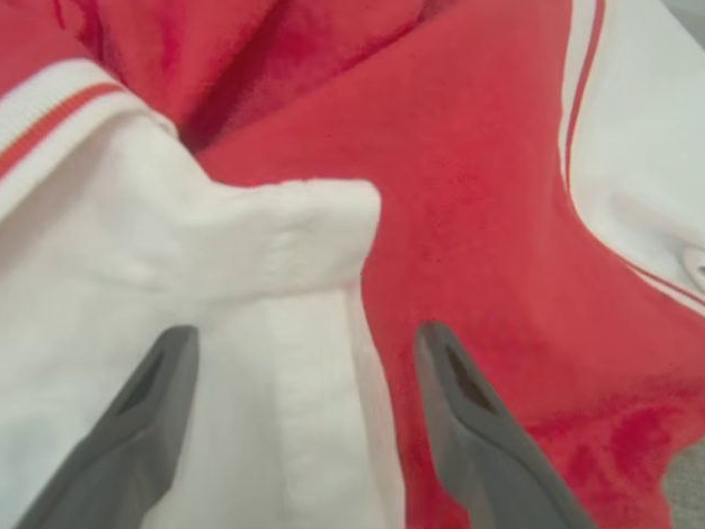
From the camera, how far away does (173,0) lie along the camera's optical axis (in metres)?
0.135

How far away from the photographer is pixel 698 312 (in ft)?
0.502

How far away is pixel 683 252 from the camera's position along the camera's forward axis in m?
0.173

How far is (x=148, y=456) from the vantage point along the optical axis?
0.080 metres

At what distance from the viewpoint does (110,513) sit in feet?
0.220

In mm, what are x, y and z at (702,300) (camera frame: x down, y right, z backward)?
(10, 100, -159)

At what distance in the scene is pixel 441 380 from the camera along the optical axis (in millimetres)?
92

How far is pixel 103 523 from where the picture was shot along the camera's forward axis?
0.065m

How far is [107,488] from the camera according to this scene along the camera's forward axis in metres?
0.070

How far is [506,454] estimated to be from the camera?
77 mm
